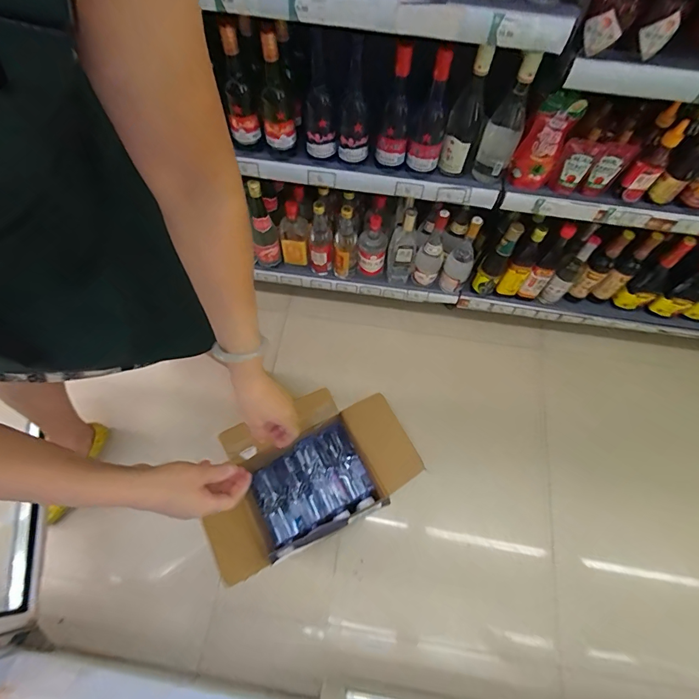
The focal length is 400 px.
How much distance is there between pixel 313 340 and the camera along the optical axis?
128.6 centimetres

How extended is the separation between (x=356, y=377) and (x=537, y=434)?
1.785 ft

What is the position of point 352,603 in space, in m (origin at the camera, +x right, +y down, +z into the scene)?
(0.007, 0.600, 0.948)

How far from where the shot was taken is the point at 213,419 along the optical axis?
1.195 meters

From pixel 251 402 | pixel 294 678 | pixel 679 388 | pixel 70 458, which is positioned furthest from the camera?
pixel 679 388

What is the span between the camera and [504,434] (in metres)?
1.143

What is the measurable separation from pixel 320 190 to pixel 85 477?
832 mm

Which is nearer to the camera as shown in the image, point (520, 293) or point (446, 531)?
point (446, 531)

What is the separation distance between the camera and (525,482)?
1096 mm

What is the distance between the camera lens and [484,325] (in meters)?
1.275

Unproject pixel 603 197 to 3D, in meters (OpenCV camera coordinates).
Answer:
(0.566, -0.339, 0.894)

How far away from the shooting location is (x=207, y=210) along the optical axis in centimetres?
38.8

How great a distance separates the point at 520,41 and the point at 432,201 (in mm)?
345

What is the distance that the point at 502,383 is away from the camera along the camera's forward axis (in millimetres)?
1198

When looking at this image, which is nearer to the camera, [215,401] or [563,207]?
[563,207]

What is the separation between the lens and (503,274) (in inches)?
43.78

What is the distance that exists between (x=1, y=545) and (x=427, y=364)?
1.496 meters

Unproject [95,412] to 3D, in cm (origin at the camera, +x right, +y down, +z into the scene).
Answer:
(-71.9, 17.8, 113.9)

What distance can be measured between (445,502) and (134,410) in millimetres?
921

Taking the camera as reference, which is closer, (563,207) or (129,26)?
(129,26)

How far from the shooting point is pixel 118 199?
0.567 metres

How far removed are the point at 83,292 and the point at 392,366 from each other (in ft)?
2.782

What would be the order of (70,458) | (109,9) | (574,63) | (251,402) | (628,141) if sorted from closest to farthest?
(109,9) → (70,458) → (251,402) → (574,63) → (628,141)
